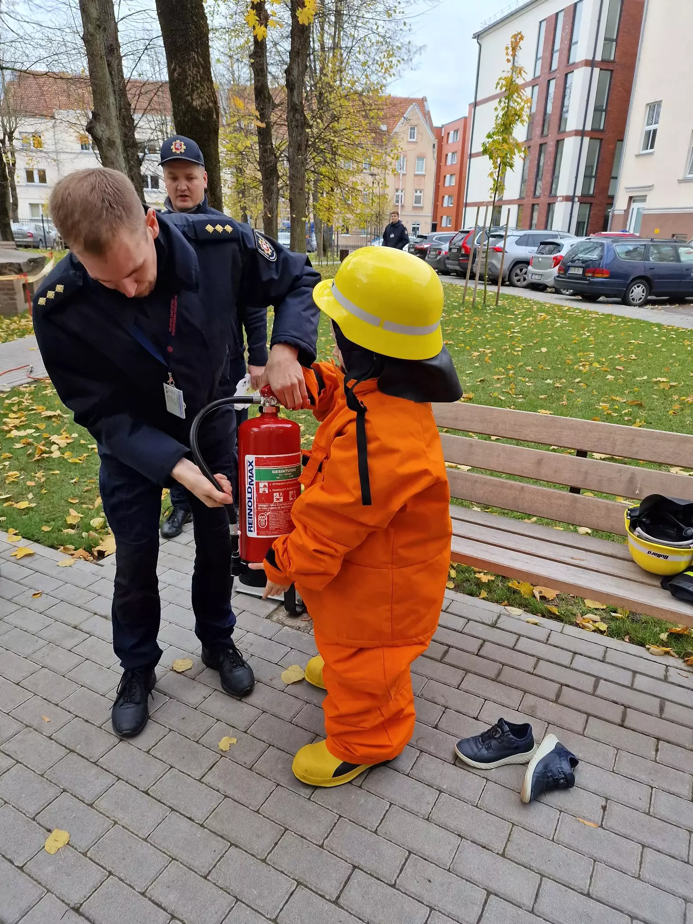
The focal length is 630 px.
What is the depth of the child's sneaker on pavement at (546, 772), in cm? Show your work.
Opposite edges: (553, 734), (523, 802)
Physical span ~ 26.9 cm
Span in pixels = sqrt((553 - 523)**2 + (802 - 734)**2) = 74 px
Distance = focal length * physical span / span in pixels = 630 * 26.9 / 74 = 229.0 cm
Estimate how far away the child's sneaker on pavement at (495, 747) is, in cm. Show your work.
Opposite edges: (455, 750), (533, 737)
Physical span ~ 30.4 cm
Span in pixels = sqrt((533 - 455)**2 + (750 - 737)**2) = 79 px
Distance = focal length * physical span / span in pixels = 630 * 30.4 / 79 = 242.4 cm
